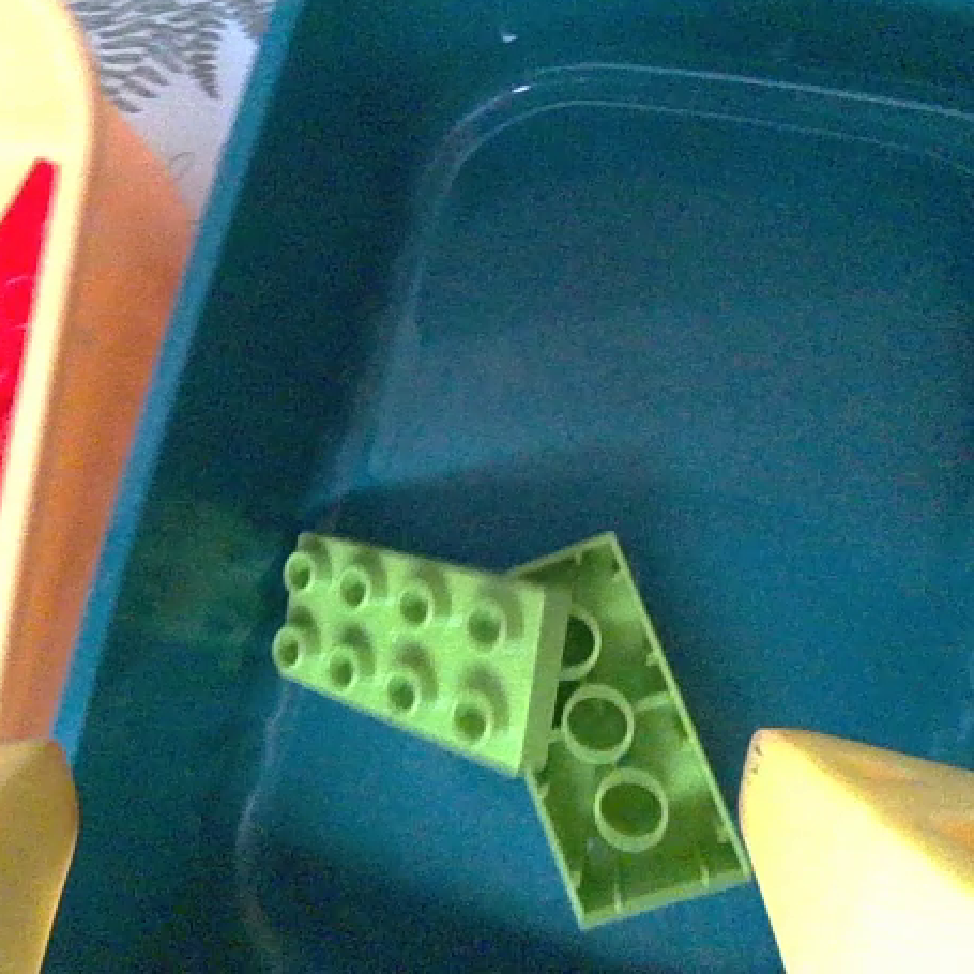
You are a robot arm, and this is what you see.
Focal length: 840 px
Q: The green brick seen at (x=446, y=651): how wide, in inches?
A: About 1.2 in
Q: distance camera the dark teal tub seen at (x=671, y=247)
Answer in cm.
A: About 18.3 cm
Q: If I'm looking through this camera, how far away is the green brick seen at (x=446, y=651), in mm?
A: About 152 mm
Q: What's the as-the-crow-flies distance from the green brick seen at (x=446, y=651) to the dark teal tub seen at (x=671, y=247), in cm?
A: About 10.1 cm
